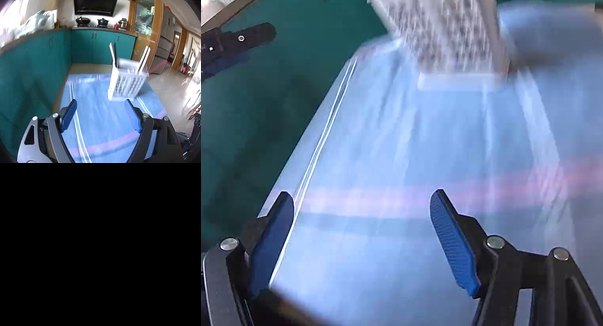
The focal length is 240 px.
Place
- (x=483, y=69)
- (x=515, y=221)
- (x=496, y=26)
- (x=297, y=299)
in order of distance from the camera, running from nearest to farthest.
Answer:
(x=515, y=221)
(x=297, y=299)
(x=496, y=26)
(x=483, y=69)

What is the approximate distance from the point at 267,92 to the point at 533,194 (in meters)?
0.723

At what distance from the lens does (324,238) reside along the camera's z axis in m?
0.262

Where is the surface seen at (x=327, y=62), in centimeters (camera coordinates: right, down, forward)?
(-27.1, -37.1, 82.0)

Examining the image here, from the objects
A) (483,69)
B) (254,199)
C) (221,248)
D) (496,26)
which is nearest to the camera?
(221,248)

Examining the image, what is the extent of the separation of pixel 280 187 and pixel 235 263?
31.9cm

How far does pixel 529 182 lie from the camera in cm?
20.5

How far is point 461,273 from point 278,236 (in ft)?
0.240

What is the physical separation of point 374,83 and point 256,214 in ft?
1.842

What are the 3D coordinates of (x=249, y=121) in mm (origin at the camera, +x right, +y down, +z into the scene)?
(-438, -112, 597)

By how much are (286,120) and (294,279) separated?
59.8 centimetres

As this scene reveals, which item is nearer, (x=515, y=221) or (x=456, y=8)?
(x=515, y=221)

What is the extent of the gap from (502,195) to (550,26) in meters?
0.286

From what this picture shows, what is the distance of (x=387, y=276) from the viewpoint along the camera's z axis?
210 millimetres

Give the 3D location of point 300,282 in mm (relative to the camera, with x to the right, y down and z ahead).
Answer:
(-106, 138, 234)

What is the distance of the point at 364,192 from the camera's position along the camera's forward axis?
28.1 centimetres

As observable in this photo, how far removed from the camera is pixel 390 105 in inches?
14.01

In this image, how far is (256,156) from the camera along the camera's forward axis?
63.4 cm

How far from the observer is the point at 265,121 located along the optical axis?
645 mm

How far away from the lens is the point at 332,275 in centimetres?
22.9

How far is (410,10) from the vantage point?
0.249 m

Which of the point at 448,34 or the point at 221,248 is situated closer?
the point at 221,248

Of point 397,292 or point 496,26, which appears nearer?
point 397,292
